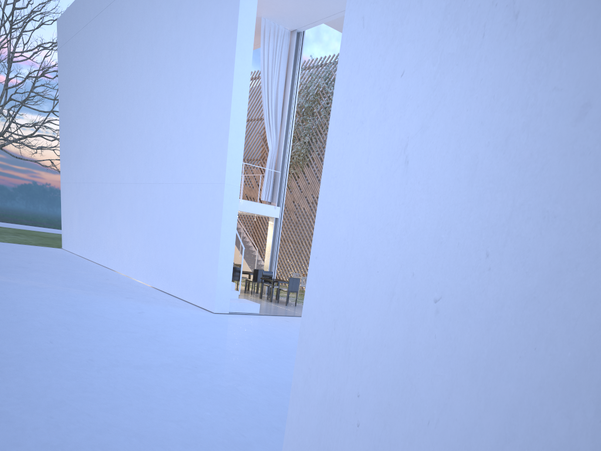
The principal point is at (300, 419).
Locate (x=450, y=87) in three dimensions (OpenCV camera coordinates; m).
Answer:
(0.24, -0.54, 0.79)

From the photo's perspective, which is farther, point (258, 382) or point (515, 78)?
point (258, 382)

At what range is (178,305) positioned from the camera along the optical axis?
5.83 m

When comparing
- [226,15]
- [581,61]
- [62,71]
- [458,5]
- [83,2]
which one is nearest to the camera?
[581,61]

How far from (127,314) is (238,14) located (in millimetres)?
3081

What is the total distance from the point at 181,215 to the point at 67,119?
5.96 m

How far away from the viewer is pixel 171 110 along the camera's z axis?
19.7 feet

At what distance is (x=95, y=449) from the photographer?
1.99m

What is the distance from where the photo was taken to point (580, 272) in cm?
66

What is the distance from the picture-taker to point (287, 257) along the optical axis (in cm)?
1022

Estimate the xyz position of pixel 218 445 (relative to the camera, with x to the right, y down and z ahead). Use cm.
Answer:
(-38, 12, 221)

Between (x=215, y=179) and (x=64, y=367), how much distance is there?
11.0ft

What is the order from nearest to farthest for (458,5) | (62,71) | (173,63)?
(458,5), (173,63), (62,71)

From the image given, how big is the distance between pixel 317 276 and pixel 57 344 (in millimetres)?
2923

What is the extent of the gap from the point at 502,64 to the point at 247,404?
7.24 ft

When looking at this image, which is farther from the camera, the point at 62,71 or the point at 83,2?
the point at 62,71

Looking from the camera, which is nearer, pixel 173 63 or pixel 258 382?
pixel 258 382

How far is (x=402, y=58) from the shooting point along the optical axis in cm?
86

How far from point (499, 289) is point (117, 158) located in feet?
28.2

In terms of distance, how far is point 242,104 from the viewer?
16.4ft

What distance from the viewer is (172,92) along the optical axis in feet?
19.5

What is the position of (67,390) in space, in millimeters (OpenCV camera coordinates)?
(-1252, -159, 2592)

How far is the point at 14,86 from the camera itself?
1344 centimetres
